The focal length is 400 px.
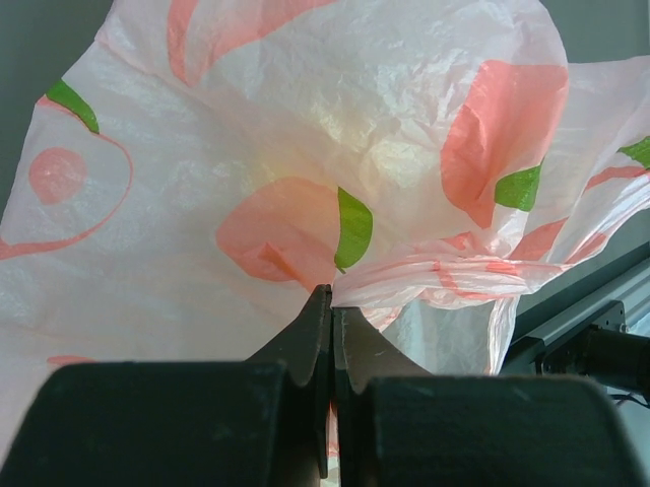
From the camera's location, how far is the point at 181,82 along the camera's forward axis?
189 mm

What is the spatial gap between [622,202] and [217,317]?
0.194m

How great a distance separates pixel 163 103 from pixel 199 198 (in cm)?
4.8

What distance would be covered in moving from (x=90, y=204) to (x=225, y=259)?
0.069 metres

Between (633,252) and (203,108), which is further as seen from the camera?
(633,252)

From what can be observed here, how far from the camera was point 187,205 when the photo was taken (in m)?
0.205

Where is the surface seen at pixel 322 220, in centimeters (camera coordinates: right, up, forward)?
(-0.4, 1.2, 20.7)

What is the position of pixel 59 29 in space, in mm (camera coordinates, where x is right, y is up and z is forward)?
(-123, 98, 179)

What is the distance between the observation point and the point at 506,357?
1.295ft

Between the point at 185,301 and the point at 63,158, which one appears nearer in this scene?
the point at 63,158

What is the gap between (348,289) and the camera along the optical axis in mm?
125

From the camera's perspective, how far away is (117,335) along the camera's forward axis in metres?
0.196

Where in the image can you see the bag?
[305,132]

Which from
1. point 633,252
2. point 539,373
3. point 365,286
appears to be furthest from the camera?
point 633,252

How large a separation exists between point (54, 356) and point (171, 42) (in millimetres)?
155

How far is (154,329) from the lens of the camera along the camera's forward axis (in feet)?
0.669

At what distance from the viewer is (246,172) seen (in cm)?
21.1

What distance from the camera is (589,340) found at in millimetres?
451
